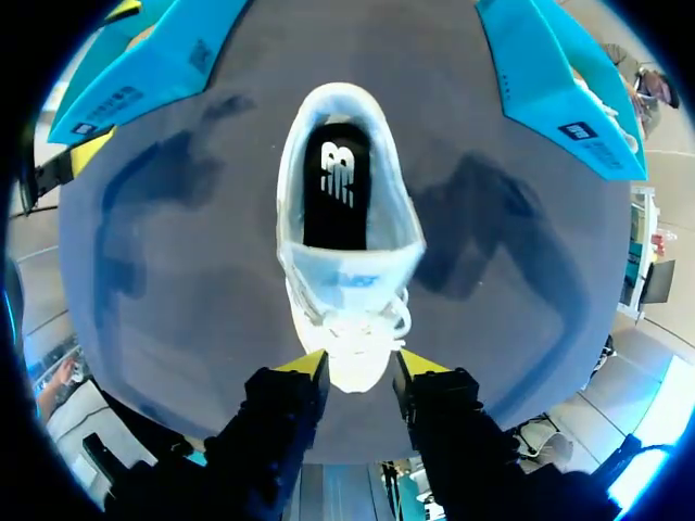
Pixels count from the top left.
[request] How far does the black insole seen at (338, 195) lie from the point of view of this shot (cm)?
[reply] Approx. 19.4 cm.
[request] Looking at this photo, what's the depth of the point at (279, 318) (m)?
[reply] Approx. 0.255 m.
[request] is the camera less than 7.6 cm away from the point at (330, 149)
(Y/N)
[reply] N.
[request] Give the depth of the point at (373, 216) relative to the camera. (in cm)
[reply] Approx. 19.4 cm.
